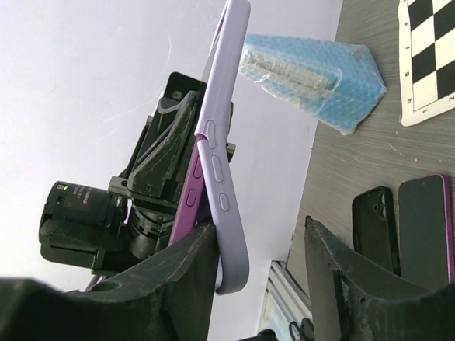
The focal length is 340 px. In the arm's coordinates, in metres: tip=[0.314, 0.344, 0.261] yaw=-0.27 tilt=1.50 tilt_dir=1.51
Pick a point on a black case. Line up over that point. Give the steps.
Black case: pixel (372, 207)
Spot straight below the gripper: right of the picture
Offset right in the picture: about -0.216 m
Offset up in the picture: about 0.132 m
Picture right, in the arm's axes = (cos(yaw), sin(yaw)) = (cos(-0.27), sin(-0.27)) = (0.964, -0.267)
Picture up, in the arm's axes = (-sin(yaw), cos(yaw)) = (0.267, 0.964)
Move = offset right * picture right + offset up * picture up = -0.216 * (0.964, -0.267) + 0.132 * (0.267, 0.964) = (-0.173, 0.185) m
Goal = tip + move = (0.314, 0.344) + (-0.173, 0.185) = (0.141, 0.529) m
Length of the move = sqrt((-0.173)^2 + 0.185^2) = 0.253 m
Lined up before the move (within 0.02 m)? 0.253 >= 0.02, so no
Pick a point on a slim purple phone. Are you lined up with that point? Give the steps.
Slim purple phone: pixel (425, 193)
Spot straight below the gripper: right of the picture
Offset right in the picture: about -0.119 m
Offset up in the picture: about 0.109 m
Picture right, in the arm's axes = (cos(yaw), sin(yaw)) = (cos(-0.27), sin(-0.27)) = (0.964, -0.267)
Picture up, in the arm's axes = (-sin(yaw), cos(yaw)) = (0.267, 0.964)
Move = offset right * picture right + offset up * picture up = -0.119 * (0.964, -0.267) + 0.109 * (0.267, 0.964) = (-0.086, 0.137) m
Goal = tip + move = (0.314, 0.344) + (-0.086, 0.137) = (0.228, 0.481) m
Length of the move = sqrt((-0.086)^2 + 0.137^2) = 0.162 m
Lined up (within 0.02 m)? 0.162 >= 0.02, so no
